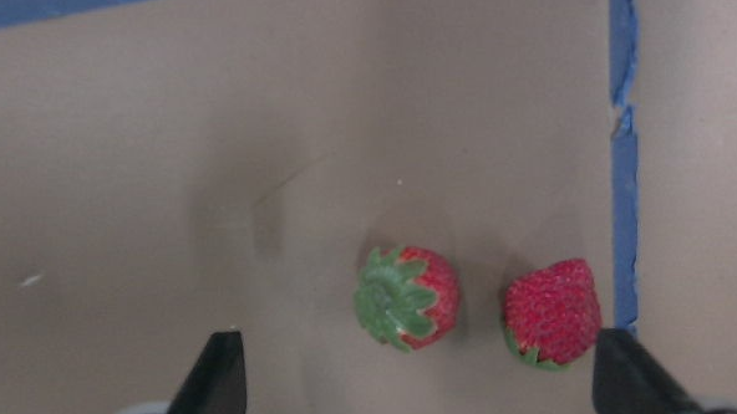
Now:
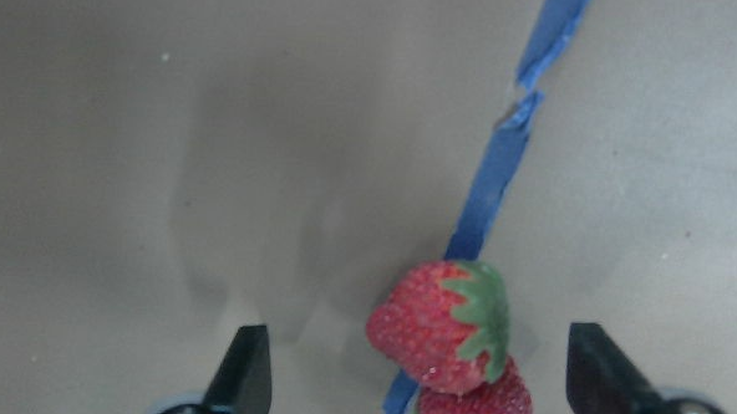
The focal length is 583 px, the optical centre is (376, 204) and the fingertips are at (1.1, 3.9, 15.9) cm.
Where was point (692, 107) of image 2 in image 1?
out of view
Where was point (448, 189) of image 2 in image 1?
[597, 191]
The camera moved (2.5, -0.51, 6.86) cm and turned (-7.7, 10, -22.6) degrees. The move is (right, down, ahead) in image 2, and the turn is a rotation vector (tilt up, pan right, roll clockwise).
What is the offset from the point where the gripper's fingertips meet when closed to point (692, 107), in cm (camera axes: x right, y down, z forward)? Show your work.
In image 1: out of view, so can't triangulate
Depth: about 14.0 cm
Right of the camera = (x - centre x) * depth / focal length = (692 - 376) * 14.0 / 583 = 7.6 cm
Down from the camera = (y - centre y) * depth / focal length = (107 - 204) * 14.0 / 583 = -2.3 cm
Offset = (right, down, depth) - fingertips = (7.6, -2.3, 14.0) - (1.1, 3.9, 15.9) = (6.5, -6.2, -1.9) cm
Would closing now pinch that exact spot? no
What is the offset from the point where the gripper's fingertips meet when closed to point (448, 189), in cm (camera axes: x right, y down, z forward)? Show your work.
In image 1: (597, 191)
Lens distortion: small
With the camera's turn undone = (597, 191) rotated by (7.7, -10, 22.6) degrees = (493, 180)
Shift in x = 493 - 448 = 45 px
Pixels from centre = 493 - 376 = 117 px
Depth = (focal length * move right - pixels from centre * move ahead) / shift = (583 * 2.5 - 117 * 6.86) / 45 = (1457.5 - 802.62) / 45 = 654.88 / 45 = 14.6 cm
Right of the camera = (x - centre x) * depth / focal length = (448 - 376) * 14.6 / 583 = 1.8 cm
Down from the camera = (y - centre y) * depth / focal length = (189 - 204) * 14.6 / 583 = -0.4 cm
Offset = (right, down, depth) - fingertips = (1.8, -0.4, 14.6) - (1.1, 3.9, 15.9) = (0.7, -4.3, -1.3) cm
Would closing now pinch that exact spot? no
